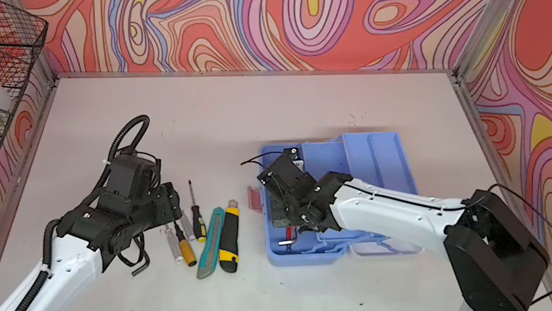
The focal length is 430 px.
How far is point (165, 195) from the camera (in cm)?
73.8
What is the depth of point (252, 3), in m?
1.119
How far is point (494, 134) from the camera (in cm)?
113.9
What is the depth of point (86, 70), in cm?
127.1
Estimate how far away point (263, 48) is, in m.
1.231
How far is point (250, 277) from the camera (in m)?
0.869
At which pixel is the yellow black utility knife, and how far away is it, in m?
(230, 258), 0.880 m
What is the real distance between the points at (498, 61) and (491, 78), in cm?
5.4
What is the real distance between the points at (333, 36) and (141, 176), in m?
0.764
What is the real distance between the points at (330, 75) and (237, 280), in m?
0.654
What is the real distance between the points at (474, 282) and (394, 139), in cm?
49.6
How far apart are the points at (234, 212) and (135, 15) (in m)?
0.576
